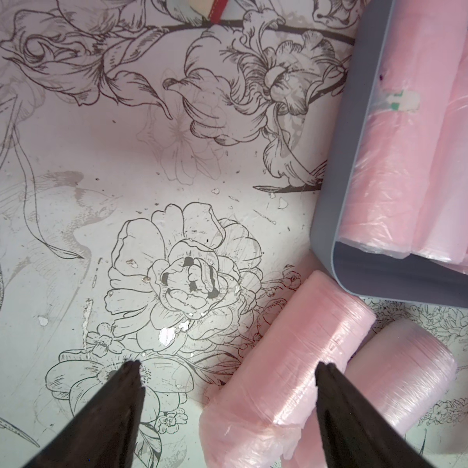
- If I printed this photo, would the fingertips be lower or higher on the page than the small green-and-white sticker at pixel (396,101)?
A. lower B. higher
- A
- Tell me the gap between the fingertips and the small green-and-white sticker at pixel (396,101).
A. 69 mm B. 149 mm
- B
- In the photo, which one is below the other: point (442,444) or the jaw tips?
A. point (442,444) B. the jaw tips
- A
